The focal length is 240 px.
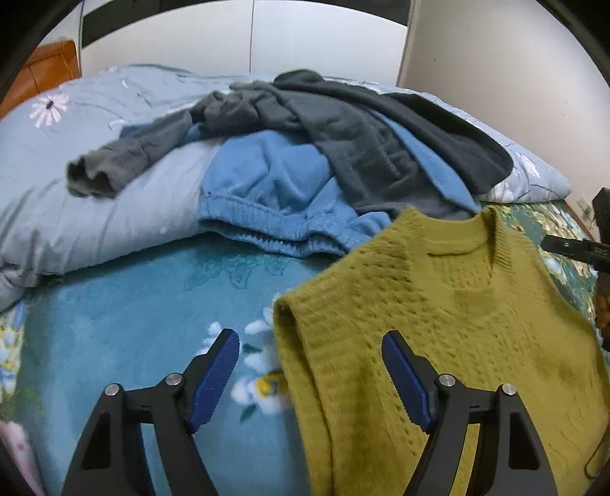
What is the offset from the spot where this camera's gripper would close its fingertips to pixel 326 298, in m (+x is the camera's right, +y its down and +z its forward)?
(0.011, -0.018, 0.006)

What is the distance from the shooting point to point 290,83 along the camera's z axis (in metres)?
0.243

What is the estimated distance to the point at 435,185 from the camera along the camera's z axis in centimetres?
20.4

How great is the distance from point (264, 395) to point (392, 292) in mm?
110

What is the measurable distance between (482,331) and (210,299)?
22.7cm

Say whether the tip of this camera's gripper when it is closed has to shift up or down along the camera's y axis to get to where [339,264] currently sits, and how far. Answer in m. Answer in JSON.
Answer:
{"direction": "up", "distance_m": 0.038}

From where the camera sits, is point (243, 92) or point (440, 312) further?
point (243, 92)

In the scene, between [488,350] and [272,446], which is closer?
[272,446]

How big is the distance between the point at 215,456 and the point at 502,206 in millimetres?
514

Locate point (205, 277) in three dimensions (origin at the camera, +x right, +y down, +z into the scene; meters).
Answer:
(-0.086, 0.007, 0.183)

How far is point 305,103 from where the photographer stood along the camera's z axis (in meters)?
0.213

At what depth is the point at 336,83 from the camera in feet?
0.923

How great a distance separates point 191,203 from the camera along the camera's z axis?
0.175 m

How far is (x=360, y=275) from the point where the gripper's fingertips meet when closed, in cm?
4.8

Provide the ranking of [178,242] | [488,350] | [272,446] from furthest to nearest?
[178,242] > [488,350] > [272,446]

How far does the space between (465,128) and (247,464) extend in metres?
0.463

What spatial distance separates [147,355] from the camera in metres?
0.136

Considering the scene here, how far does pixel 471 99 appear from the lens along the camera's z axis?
1.482 meters

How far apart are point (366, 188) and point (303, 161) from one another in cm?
6.9

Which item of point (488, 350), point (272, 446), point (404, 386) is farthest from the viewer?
point (488, 350)

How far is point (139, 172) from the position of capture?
177 millimetres

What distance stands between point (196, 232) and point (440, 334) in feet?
0.715

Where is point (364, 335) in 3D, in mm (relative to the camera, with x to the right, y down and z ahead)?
(35, 41, 140)

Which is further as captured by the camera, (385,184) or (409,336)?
(385,184)

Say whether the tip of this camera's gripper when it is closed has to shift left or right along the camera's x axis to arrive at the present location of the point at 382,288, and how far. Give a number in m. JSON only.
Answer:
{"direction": "right", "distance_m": 0.049}

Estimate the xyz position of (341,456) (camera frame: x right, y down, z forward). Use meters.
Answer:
(0.018, 0.103, 0.098)

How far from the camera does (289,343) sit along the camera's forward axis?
0.435 feet
